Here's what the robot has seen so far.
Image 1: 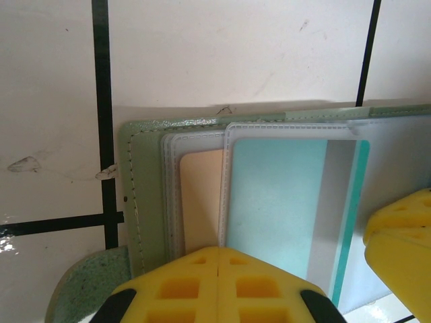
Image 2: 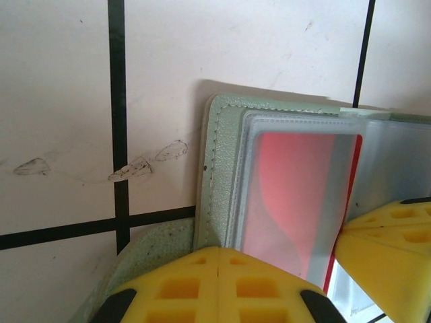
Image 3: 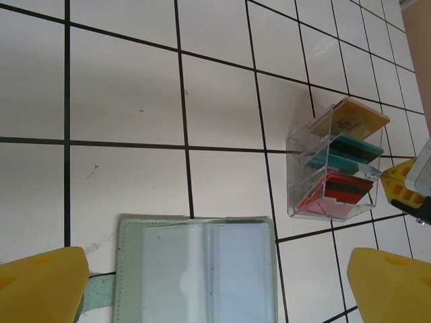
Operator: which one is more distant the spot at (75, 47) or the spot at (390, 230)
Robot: spot at (390, 230)
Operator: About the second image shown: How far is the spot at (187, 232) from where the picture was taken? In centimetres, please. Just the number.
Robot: 8.8
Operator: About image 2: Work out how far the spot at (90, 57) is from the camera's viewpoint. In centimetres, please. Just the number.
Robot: 6.5
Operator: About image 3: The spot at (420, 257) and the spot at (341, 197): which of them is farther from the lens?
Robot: spot at (420, 257)
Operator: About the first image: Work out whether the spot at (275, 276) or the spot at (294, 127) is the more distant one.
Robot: spot at (294, 127)
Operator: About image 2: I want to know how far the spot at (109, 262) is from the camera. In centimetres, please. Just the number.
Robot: 7.9
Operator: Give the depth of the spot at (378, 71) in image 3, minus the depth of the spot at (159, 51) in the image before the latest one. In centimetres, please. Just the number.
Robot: 42.6
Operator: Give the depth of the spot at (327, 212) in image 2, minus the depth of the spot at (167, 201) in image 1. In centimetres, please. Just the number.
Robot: 3.2
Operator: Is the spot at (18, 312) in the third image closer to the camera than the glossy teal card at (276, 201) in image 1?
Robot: Yes.
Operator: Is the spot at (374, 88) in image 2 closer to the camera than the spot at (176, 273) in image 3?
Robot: Yes.
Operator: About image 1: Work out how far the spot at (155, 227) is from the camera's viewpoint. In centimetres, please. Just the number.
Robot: 8.6
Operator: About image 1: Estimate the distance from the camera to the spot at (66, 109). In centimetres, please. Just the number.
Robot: 7.1
